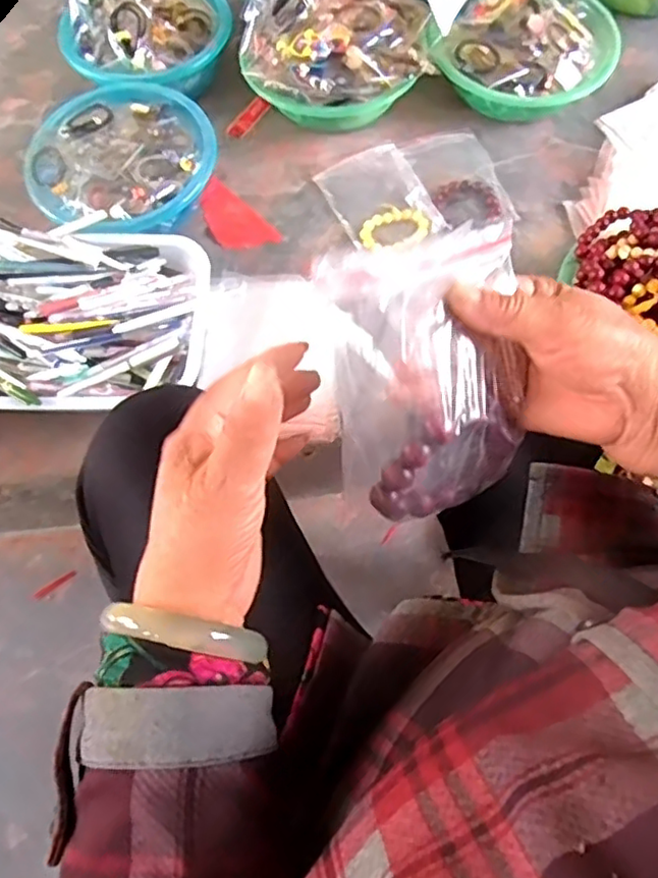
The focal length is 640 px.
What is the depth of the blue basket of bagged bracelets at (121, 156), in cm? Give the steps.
Opposite edges: (24, 156), (217, 156)
Physical size ~ 23.9 cm
Size in the image = 217 - 24 = 193 px
Distance = focal length * physical size / size in the image = 640 * 23.9 / 193 = 79.3 cm
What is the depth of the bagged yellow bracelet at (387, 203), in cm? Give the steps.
Opposite edges: (353, 155), (409, 245)
Physical size ~ 13.2 cm
Size in the image = sqrt((409 - 353)**2 + (245 - 155)**2) = 106 px
Distance = focal length * physical size / size in the image = 640 * 13.2 / 106 = 79.7 cm
